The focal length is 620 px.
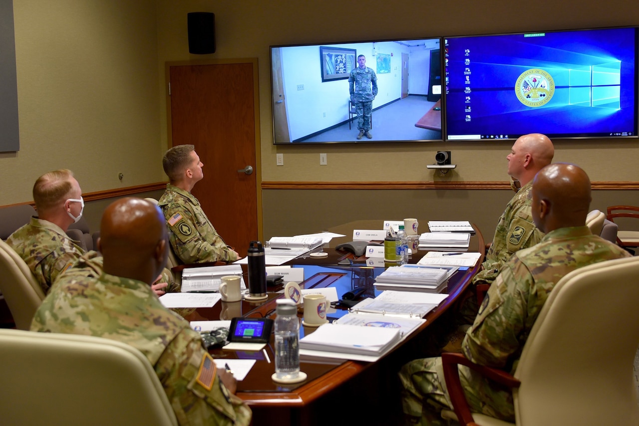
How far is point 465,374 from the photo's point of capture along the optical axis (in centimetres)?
198

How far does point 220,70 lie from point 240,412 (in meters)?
5.15

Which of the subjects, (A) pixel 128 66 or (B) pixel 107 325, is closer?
(B) pixel 107 325

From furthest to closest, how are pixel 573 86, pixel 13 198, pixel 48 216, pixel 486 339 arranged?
pixel 573 86 → pixel 13 198 → pixel 48 216 → pixel 486 339

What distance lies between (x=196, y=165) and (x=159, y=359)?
7.91 ft

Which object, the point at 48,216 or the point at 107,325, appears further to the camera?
the point at 48,216

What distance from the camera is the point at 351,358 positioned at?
1729 millimetres

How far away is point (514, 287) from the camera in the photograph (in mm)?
1803

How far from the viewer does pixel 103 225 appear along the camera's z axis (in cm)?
138

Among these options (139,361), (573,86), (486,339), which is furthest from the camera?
(573,86)

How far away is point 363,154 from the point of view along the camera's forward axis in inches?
232

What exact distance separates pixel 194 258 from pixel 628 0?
4206 mm

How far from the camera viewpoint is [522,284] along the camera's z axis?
179 cm

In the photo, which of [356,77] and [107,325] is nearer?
[107,325]

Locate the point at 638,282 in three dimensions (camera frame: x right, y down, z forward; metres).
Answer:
(0.88, 0.19, 1.71)

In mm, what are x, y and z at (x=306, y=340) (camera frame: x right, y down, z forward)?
(-39, 374, 1805)

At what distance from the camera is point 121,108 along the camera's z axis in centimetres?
575

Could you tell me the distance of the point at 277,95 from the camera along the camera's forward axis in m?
5.93

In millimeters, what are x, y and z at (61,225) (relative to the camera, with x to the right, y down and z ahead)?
(-1135, 56, 2723)

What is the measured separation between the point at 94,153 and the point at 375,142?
8.25 feet

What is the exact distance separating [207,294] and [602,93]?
4.13 meters

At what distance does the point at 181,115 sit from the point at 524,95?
3329 millimetres

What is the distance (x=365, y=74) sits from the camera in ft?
18.7
